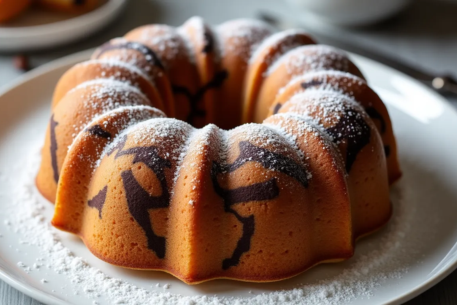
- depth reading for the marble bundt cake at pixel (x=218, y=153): 53.1 cm
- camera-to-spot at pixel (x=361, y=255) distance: 54.9 cm
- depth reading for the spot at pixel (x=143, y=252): 52.4 cm
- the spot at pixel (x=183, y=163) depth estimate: 52.5 cm
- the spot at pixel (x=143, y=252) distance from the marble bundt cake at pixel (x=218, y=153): 7.8 cm
